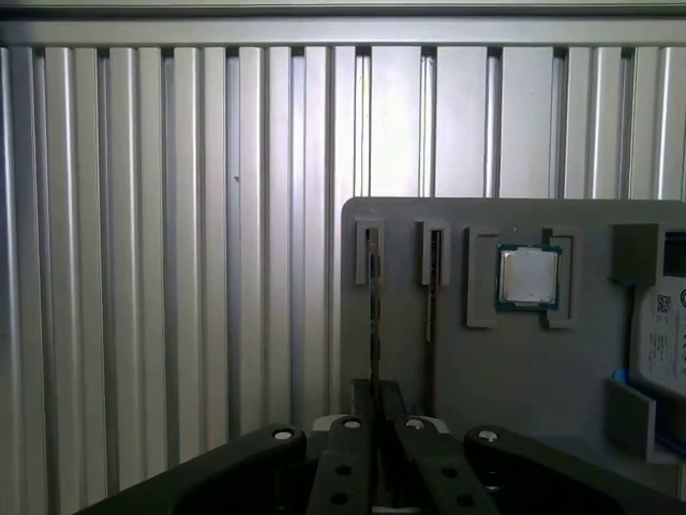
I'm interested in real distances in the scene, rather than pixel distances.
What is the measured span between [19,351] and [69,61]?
0.608ft

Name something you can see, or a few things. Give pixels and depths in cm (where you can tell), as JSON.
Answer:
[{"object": "ribbed table", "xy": [160, 268], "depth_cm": 26.2}, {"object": "ram", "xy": [374, 310]}, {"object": "grey fixture", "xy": [482, 364], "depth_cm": 25.5}]

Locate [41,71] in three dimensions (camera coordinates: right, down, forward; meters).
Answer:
(-0.188, -0.118, 0.260)

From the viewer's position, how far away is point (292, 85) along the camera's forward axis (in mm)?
257

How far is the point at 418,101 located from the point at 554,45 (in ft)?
0.29

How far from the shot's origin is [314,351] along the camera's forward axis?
0.862ft

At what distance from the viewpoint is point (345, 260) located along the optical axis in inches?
10.03

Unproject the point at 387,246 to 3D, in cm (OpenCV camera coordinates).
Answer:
(2.6, -0.9, 25.1)

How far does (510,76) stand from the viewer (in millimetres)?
251

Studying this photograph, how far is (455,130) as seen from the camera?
254mm

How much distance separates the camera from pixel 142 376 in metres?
0.27

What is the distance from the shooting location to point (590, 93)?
0.824 feet

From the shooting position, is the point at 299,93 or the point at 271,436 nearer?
the point at 271,436

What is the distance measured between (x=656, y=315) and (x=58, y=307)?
35.2 centimetres

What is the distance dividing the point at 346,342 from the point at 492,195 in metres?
0.12

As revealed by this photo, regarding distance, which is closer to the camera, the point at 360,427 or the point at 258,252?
the point at 360,427

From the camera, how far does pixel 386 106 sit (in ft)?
0.83

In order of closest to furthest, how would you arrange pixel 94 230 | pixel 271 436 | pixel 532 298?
pixel 271 436 → pixel 532 298 → pixel 94 230
